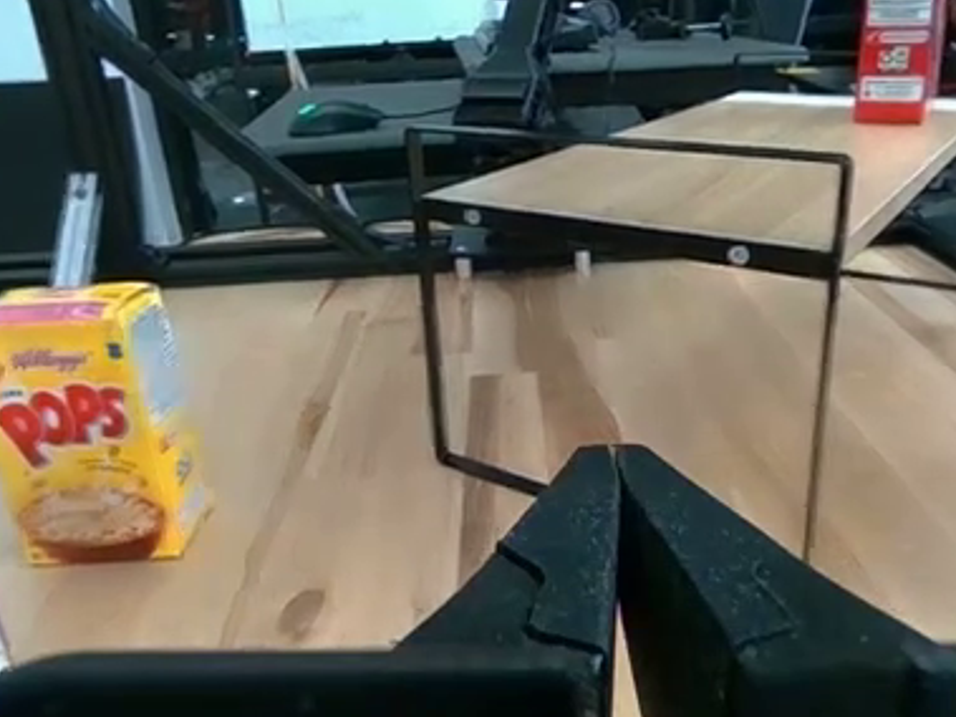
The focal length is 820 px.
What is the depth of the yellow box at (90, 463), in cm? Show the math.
Real size ≈ 12.6 cm
Endpoints: (52, 288), (112, 559)
Size in pixels = √((112 - 52)² + (559 - 288)²) = 278 px
Depth = focal length · real size / size in pixels = 820 · 12.6 / 278 = 37.2 cm
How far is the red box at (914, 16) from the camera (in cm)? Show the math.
Real size ≈ 4.5 cm
Endpoints: (865, 11), (943, 20)
Size in pixels = √((943 - 865)² + (20 - 11)²) = 79 px
Depth = focal length · real size / size in pixels = 820 · 4.5 / 79 = 46.7 cm
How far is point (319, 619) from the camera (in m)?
0.341
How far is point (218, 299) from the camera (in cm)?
71.5
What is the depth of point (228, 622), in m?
0.342
